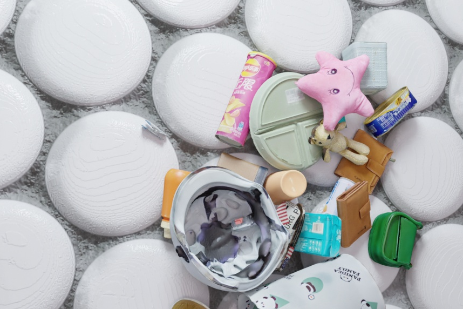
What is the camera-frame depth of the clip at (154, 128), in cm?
107.8
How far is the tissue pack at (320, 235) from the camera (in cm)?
111.0
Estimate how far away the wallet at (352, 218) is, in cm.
115.4
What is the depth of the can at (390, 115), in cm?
122.1
